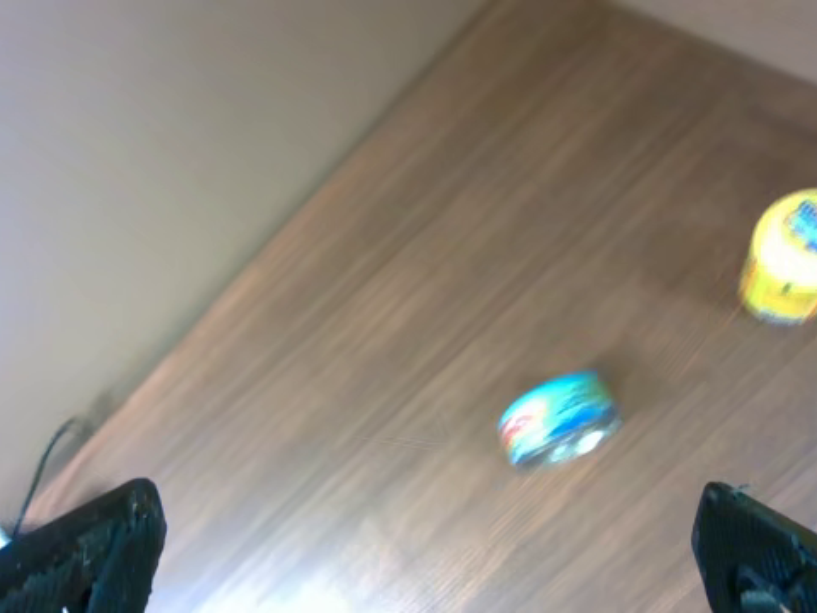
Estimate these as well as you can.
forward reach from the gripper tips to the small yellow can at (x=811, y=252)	22 centimeters.
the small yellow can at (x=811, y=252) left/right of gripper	Right.
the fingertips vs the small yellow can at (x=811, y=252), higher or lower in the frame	Lower.
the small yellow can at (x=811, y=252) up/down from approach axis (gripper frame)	3 centimeters down.
